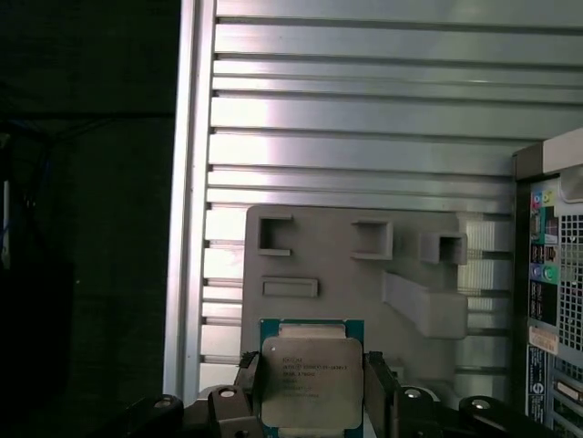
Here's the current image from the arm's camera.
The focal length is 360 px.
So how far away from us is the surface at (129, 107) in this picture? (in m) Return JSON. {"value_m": 1.221}
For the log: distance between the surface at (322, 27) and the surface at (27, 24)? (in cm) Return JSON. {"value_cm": 137.8}
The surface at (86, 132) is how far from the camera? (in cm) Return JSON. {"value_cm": 122.5}
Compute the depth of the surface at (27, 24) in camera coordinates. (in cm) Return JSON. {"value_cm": 124.8}
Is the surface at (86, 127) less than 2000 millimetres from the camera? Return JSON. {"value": true}
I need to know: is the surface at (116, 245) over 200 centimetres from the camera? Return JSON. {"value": false}
